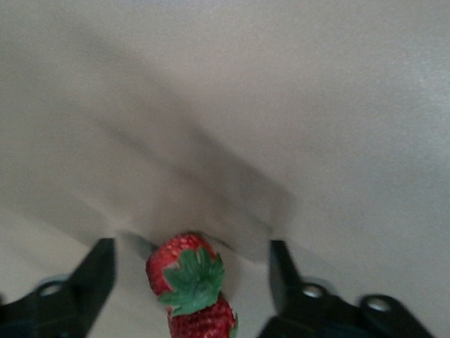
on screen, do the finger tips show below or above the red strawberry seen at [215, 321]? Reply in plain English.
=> In the image, the finger tips are above the red strawberry seen at [215, 321].
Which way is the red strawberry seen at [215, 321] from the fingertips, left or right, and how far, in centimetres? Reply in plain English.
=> With respect to the gripper tips, the lateral displacement of the red strawberry seen at [215, 321] is 1.0 centimetres right.
